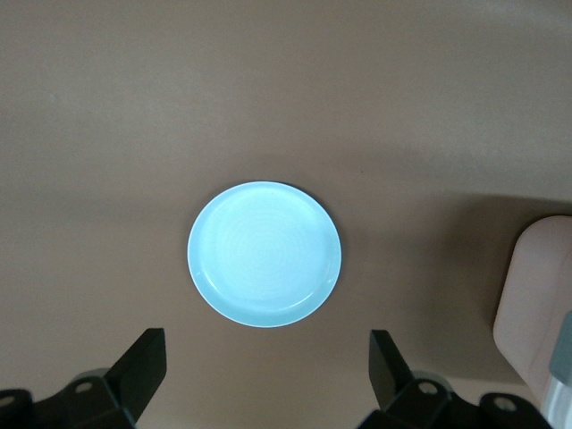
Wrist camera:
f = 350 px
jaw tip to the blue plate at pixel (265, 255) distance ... 0.27 m
